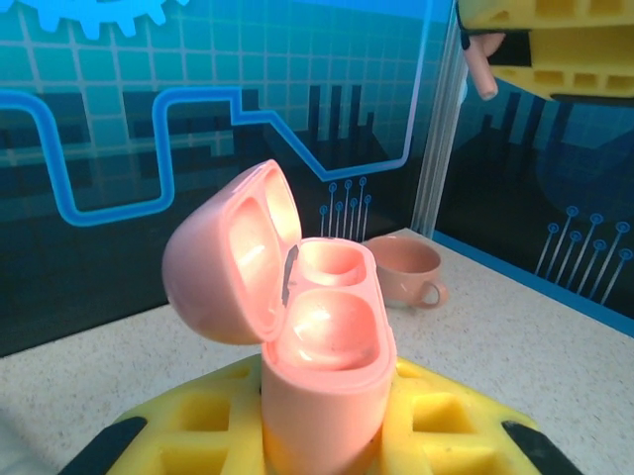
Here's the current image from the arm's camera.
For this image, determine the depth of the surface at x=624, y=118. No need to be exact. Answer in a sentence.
Looking through the camera, the surface at x=624, y=118 is about 56 cm away.

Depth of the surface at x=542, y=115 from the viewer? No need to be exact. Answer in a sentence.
The surface at x=542, y=115 has a depth from the camera of 64 cm.

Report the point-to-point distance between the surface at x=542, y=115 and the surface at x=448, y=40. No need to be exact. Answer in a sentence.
distance from the surface at x=542, y=115 to the surface at x=448, y=40 is roughly 22 cm

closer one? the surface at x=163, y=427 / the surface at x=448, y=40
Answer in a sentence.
Comparing the surface at x=163, y=427 and the surface at x=448, y=40, the smaller distance from the camera belongs to the surface at x=163, y=427.

